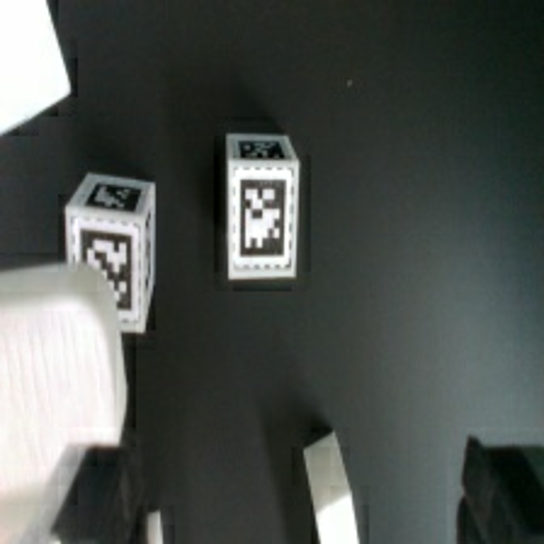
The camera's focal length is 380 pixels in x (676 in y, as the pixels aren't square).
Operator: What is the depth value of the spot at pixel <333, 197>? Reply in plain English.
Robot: Its depth is about 205 millimeters.
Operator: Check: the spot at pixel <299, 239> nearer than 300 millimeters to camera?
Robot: Yes.
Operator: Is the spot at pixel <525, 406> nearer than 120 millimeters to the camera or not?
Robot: No.
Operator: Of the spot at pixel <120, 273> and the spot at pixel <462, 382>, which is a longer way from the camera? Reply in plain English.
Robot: Farther: the spot at pixel <462, 382>
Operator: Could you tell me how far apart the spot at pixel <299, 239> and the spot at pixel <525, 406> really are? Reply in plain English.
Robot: Close to 176 millimeters.
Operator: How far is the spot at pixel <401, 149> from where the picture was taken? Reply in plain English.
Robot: That's 205 millimeters.
